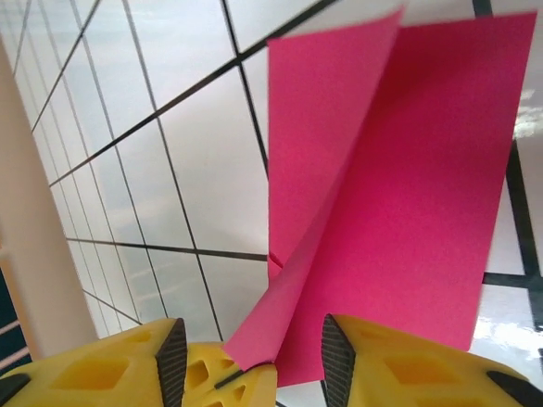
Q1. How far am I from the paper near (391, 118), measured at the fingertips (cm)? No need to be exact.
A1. approx. 8 cm

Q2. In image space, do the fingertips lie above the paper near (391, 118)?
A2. no

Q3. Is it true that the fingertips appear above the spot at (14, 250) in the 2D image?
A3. no

